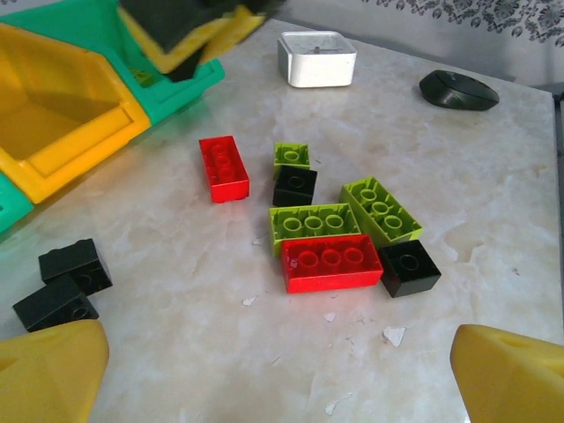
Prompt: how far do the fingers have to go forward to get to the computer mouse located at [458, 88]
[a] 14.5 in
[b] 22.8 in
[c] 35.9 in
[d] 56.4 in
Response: a

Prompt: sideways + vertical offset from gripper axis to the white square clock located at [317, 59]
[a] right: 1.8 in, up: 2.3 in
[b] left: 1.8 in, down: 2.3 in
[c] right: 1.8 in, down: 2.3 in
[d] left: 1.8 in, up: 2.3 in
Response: a

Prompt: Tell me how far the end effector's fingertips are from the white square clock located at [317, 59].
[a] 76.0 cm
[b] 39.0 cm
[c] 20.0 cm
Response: b

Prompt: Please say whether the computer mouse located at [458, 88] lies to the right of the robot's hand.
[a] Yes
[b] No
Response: a

